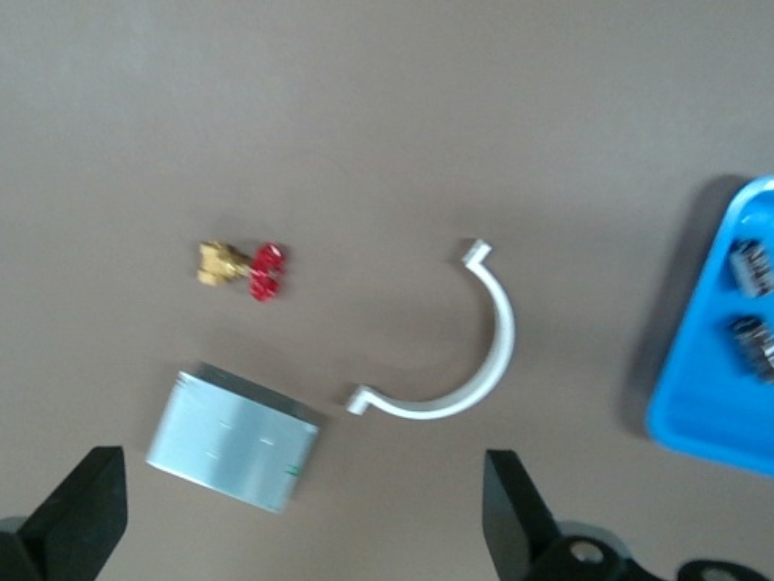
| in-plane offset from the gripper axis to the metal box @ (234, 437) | left 8.9 centimetres / down 14.1 centimetres |
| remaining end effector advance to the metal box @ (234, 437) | 37.9 centimetres |
